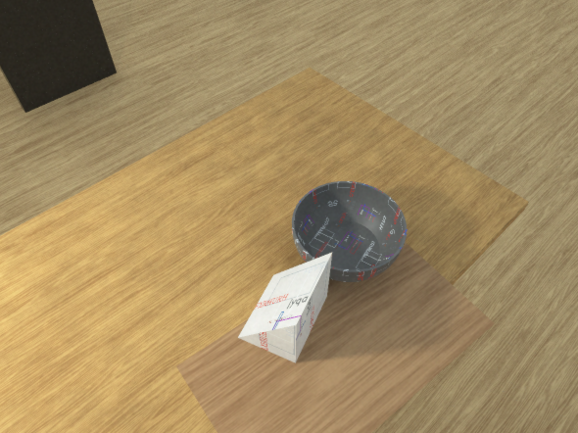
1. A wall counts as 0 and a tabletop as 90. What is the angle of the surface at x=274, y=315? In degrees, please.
37°
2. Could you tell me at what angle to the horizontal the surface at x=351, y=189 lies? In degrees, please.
84°
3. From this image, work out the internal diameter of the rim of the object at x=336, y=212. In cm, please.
18 cm
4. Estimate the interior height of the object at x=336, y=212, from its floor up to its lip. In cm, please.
7 cm
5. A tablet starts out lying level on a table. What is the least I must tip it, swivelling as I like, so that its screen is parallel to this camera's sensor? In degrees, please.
39°
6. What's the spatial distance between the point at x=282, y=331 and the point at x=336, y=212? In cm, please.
29 cm
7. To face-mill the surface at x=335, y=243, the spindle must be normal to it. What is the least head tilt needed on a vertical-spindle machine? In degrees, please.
0°
